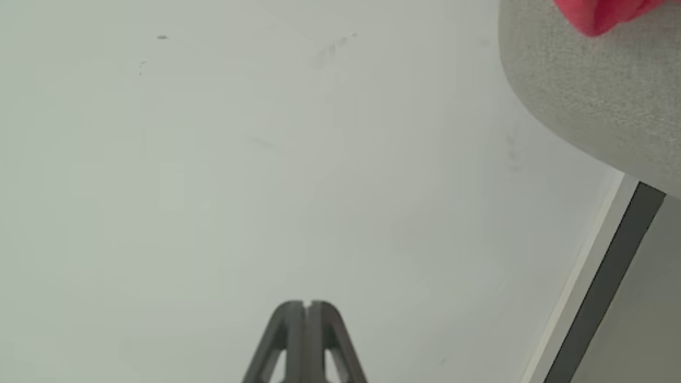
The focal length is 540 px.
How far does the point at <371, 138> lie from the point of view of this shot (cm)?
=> The depth is 59.7 cm.
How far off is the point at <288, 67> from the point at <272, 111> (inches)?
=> 1.9 in
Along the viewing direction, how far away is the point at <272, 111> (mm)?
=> It's about 575 mm away.
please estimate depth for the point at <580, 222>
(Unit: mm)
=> I'd estimate 663 mm.
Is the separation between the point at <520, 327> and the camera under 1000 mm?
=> yes
